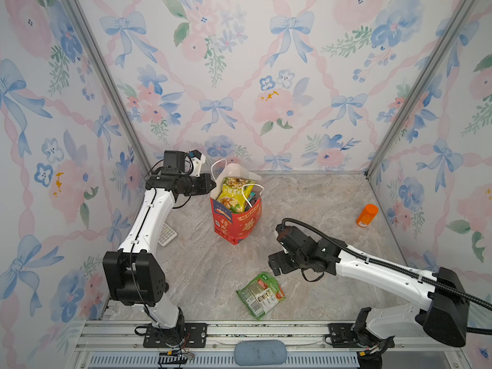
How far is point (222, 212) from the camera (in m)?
0.83
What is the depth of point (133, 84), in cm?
90.8
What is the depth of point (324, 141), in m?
1.13
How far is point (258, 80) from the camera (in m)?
0.91
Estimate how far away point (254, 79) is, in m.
0.91
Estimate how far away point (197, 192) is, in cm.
74.5
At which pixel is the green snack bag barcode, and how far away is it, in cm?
(263, 293), 82.9 cm
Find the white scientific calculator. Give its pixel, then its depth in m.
(168, 234), 0.979 m
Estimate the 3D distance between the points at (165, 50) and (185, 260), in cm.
79.0
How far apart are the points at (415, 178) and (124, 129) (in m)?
1.25
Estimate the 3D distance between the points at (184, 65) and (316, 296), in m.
0.98
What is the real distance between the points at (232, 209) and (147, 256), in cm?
41.6
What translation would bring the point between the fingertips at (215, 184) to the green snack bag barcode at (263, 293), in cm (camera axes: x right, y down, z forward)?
17.4, 39.5, -0.8
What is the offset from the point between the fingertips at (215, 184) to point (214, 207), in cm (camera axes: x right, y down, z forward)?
-0.1, 8.2, -0.2
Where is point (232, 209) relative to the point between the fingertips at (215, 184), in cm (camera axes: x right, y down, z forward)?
6.4, 9.1, -0.9
